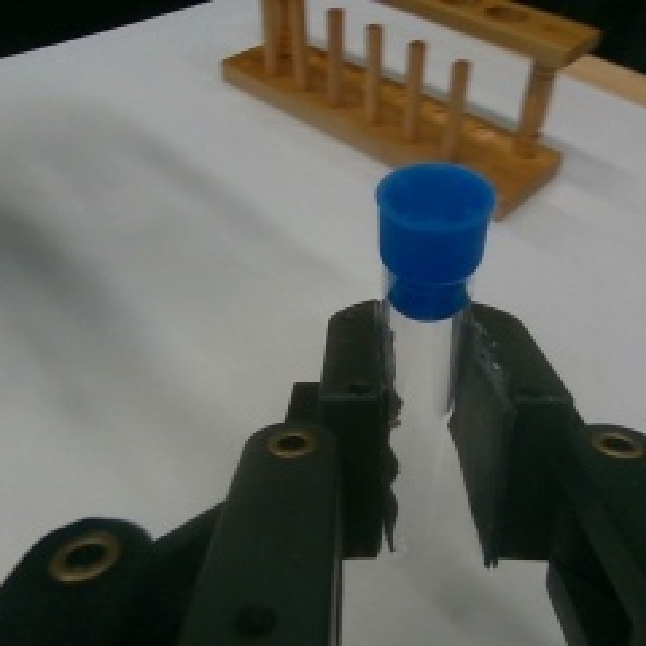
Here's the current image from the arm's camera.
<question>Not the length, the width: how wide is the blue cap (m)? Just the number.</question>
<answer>0.012</answer>
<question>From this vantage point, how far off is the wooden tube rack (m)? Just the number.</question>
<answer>0.317</answer>
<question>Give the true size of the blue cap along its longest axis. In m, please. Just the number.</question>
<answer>0.021</answer>
